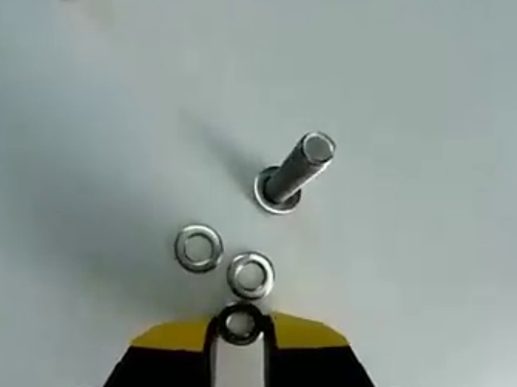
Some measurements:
Relative to the camera, the washer at [195, 232] sits at a depth of 13 centimeters.
To grasp the washer at [195, 232], the gripper must open about 2 centimeters.
